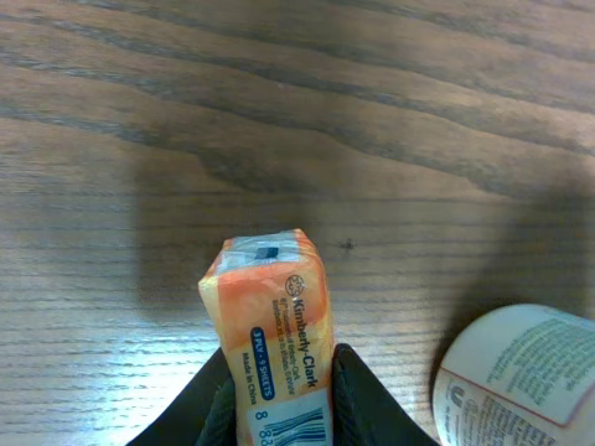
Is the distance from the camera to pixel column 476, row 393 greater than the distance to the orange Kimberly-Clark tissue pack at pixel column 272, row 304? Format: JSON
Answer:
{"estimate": true}
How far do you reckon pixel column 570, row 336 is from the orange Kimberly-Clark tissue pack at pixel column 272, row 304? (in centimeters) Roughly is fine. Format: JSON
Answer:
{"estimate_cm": 9}
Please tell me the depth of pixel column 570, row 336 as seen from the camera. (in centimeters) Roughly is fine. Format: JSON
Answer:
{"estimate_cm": 12}
